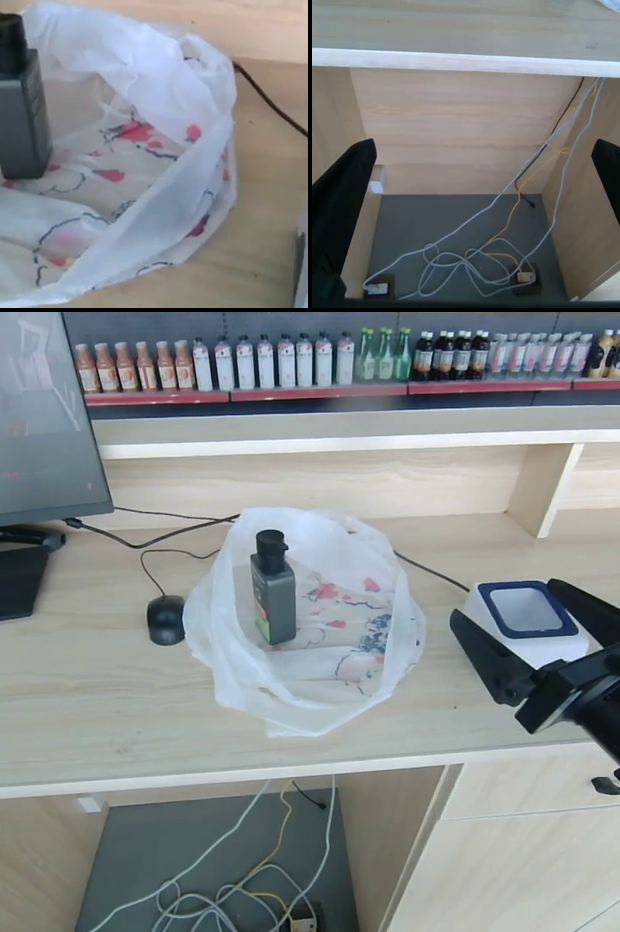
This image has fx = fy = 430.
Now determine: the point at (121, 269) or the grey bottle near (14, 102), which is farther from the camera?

the grey bottle near (14, 102)

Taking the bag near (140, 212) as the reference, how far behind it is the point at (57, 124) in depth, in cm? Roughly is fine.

16 cm

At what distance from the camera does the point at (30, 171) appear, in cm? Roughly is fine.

37 cm

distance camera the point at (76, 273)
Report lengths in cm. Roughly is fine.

25 cm

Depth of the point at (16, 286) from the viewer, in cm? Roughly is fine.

26 cm

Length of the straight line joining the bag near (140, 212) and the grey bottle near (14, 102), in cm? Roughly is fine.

13 cm

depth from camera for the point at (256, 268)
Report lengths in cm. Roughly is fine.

30 cm

